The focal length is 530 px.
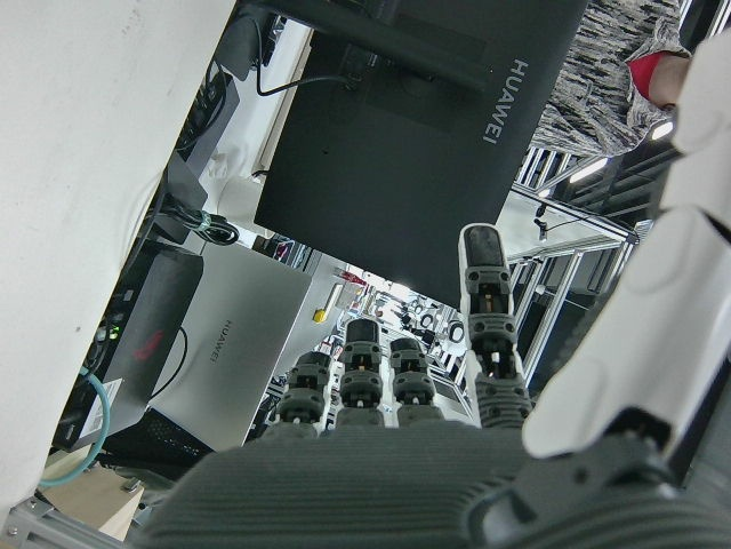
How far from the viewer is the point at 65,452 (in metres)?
0.660

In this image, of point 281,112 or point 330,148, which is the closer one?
point 330,148

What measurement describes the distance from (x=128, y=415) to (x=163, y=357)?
9.1 cm

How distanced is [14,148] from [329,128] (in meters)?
0.442

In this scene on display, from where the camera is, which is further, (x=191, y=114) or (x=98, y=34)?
(x=191, y=114)

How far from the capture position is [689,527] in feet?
0.219

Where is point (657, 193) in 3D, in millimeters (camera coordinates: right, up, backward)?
(45, 13, -82)

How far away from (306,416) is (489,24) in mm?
625

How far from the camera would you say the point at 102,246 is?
0.453m

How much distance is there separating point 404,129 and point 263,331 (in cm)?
37.6

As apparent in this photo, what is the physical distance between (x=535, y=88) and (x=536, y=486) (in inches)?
25.77

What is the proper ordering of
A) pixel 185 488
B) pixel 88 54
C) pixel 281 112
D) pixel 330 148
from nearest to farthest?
pixel 185 488 < pixel 88 54 < pixel 330 148 < pixel 281 112

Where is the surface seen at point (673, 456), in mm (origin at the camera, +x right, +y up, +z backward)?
(44, -25, -75)

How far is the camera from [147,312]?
656 millimetres

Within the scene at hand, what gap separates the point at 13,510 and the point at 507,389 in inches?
19.88

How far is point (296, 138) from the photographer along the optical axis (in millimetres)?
723

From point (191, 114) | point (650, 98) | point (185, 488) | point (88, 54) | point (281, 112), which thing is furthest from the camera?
point (650, 98)

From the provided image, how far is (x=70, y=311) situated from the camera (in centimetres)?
44.5

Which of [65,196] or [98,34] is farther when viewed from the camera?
[65,196]

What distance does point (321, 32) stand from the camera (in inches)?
26.55

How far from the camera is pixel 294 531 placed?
0.262ft

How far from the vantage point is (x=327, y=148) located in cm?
71.3

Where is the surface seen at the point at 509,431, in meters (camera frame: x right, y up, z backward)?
(0.026, -0.028, -0.095)
